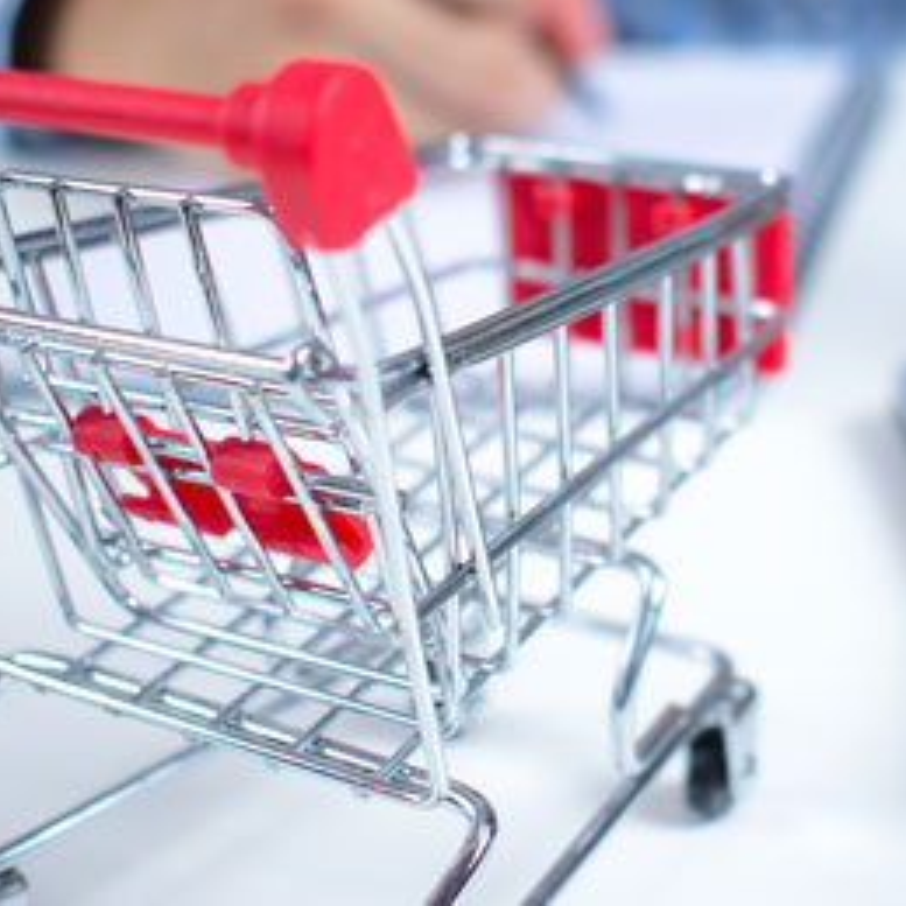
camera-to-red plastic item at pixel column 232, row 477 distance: 17.9 cm
